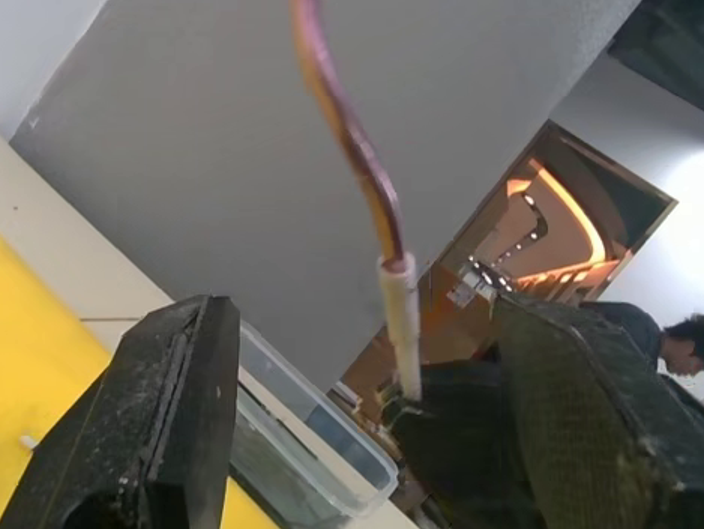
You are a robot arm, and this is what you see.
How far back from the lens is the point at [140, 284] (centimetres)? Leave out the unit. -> 64.1
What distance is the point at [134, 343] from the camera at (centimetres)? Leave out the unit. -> 7.4
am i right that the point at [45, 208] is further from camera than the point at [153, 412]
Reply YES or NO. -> YES
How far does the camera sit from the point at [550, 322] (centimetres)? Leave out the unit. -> 8.0
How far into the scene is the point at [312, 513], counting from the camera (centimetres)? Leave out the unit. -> 37.2
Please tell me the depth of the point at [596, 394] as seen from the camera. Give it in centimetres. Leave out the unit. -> 6.9
